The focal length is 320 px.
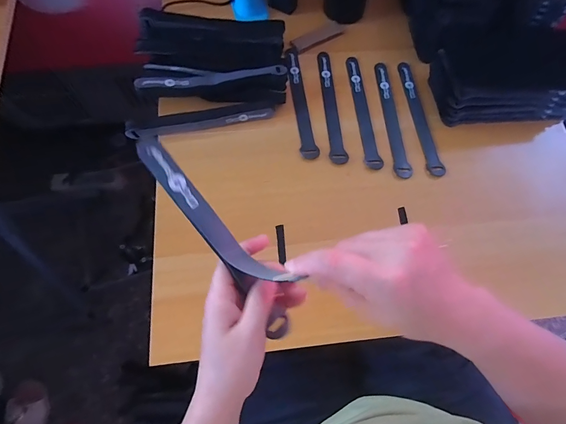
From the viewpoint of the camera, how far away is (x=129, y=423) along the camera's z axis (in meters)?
0.67

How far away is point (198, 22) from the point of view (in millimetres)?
508

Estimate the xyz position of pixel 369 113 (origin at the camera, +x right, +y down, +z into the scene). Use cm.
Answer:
(13.2, -14.8, 48.9)

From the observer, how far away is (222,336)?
0.24 metres

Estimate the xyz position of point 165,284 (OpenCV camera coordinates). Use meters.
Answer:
(-0.140, 0.089, 0.401)

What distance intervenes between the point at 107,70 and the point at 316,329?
90.3 cm

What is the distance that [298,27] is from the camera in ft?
1.86

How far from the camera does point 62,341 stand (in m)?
0.83

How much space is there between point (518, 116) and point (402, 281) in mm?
440

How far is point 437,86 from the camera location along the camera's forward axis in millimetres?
474

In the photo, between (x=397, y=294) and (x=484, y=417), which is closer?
(x=397, y=294)

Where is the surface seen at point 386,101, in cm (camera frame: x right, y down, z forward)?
(16.1, -16.8, 49.7)

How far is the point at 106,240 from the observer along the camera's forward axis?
35.49 inches

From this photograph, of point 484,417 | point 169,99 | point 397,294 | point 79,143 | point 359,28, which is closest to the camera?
point 397,294

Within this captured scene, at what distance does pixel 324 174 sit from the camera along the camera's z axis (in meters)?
0.45

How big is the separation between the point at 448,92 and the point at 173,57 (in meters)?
0.40

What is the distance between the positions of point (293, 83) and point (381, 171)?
199mm

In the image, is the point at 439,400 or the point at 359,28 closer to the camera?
the point at 439,400

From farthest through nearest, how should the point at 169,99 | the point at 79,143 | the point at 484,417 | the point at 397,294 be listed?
the point at 79,143
the point at 169,99
the point at 484,417
the point at 397,294

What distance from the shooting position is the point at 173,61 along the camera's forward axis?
20.09 inches

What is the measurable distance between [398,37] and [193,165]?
414 millimetres

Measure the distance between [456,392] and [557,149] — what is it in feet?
1.28

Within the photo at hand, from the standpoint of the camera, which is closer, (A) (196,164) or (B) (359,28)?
(A) (196,164)
